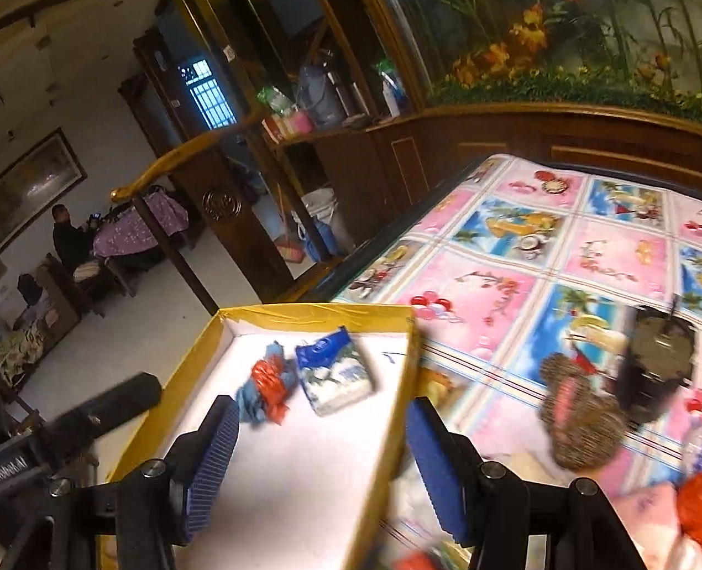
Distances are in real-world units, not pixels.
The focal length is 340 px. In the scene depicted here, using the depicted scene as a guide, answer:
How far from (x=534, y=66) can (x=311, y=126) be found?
3.944 ft

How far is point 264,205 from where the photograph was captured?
362.9 cm

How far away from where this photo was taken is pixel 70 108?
298.6cm

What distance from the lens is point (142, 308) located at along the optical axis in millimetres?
2732

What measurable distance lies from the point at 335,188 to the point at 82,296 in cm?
324.2

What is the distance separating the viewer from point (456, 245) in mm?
414

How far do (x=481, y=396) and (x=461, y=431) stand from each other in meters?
0.035

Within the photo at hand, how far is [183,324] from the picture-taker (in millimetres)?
2189

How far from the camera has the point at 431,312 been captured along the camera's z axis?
347 millimetres

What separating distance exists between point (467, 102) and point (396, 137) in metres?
0.374

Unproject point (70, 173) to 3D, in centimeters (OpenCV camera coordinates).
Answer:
(-374.6, -164.0, 327.0)

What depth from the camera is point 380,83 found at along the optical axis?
1.409m

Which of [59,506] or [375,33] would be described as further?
[375,33]

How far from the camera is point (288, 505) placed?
218 millimetres

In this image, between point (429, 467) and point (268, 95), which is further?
point (268, 95)

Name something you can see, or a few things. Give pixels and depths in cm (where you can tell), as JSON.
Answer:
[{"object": "bench", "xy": [602, 262], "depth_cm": 30.8}, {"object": "dark pouch", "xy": [658, 362]}]

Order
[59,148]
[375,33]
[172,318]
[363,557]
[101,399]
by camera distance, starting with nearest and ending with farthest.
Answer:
[101,399], [363,557], [375,33], [172,318], [59,148]

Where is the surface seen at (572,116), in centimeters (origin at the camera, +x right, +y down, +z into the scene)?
(77.3, -59.2, 87.9)
